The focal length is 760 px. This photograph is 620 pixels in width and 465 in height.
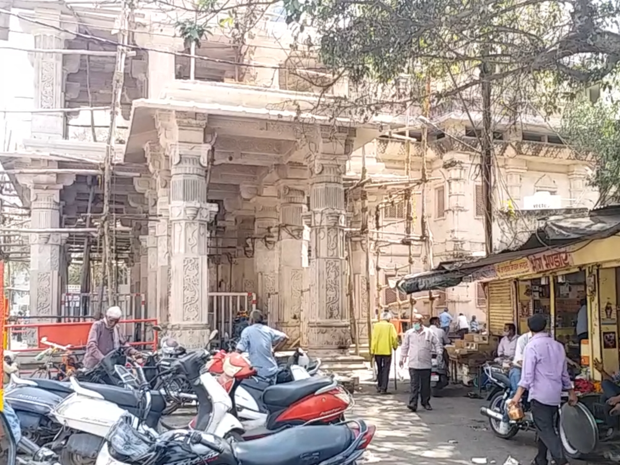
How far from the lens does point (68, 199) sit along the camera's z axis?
2090 centimetres

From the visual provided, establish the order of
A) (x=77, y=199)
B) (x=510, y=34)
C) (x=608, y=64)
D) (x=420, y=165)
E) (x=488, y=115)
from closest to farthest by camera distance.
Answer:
(x=608, y=64) → (x=510, y=34) → (x=488, y=115) → (x=77, y=199) → (x=420, y=165)

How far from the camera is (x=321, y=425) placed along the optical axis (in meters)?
6.04

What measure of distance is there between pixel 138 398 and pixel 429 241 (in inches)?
489

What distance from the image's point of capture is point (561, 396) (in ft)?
25.0

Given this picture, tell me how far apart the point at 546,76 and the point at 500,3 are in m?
2.63

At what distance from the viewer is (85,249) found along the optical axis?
1984 cm

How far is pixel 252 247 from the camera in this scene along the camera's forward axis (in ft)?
65.8

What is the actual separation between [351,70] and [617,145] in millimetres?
4479

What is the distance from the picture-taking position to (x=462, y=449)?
28.9 feet

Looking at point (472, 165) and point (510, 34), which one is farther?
point (472, 165)

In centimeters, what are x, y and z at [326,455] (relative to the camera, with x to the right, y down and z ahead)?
(12, 158, 540)

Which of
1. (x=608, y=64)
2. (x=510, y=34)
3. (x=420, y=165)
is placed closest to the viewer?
(x=608, y=64)

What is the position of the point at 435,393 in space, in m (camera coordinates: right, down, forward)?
(2.35, 3.03, 14.17)

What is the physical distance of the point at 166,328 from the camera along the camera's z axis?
45.5 feet

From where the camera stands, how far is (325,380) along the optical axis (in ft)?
25.2

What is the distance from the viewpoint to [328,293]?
13980 millimetres

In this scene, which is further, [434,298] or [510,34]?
[434,298]

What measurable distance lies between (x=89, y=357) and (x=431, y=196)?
64.4 ft

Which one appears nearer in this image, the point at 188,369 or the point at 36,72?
the point at 188,369

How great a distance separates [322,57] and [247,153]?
7.52 metres

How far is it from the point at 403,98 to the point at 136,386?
5.81m

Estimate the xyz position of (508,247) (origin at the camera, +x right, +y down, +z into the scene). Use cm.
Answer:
(291, 22, 1101)
